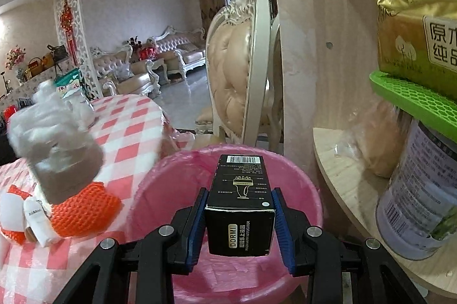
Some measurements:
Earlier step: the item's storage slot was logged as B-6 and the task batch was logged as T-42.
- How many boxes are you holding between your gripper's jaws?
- You are holding one box.
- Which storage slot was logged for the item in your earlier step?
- The storage slot was logged as B-6.
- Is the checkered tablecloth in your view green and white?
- No, it's red and white.
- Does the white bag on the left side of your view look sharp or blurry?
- Somewhat blurry
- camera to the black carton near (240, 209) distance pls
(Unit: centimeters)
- 9.7 cm
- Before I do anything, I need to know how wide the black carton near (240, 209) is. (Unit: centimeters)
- 3.6 cm
